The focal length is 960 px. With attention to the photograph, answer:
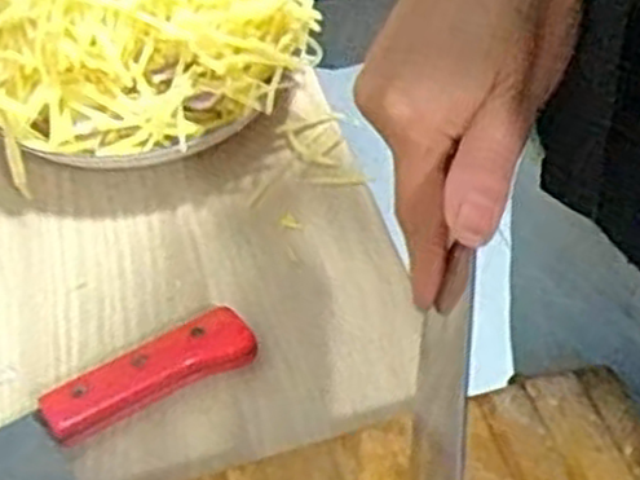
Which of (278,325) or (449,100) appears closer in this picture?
(449,100)

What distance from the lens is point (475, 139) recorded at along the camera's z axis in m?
0.294

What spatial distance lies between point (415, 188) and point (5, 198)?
0.305 meters

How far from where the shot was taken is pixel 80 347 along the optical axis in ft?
1.527

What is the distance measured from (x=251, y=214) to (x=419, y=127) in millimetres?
232

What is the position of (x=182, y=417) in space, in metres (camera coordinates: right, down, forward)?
(-0.062, 0.080, 0.431)

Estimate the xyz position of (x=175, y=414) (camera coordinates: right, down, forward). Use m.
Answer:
(-0.066, 0.079, 0.431)

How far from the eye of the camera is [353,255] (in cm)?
48.9

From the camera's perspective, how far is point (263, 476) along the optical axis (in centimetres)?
38.3

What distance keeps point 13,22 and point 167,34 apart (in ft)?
0.250

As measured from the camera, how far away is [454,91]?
0.299 m

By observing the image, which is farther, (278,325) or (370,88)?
(278,325)

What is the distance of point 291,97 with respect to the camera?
56.5cm

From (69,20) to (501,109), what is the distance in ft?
0.901

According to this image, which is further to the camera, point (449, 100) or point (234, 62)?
point (234, 62)

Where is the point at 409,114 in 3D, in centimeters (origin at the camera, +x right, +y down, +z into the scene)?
(2.7, -3.8, 29.9)

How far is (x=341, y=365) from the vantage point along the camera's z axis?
1.447ft

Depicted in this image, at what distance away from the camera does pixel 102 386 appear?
0.425 m

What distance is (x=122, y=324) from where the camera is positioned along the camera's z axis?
0.475 m

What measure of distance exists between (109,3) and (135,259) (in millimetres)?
128

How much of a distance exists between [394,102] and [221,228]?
0.229 meters
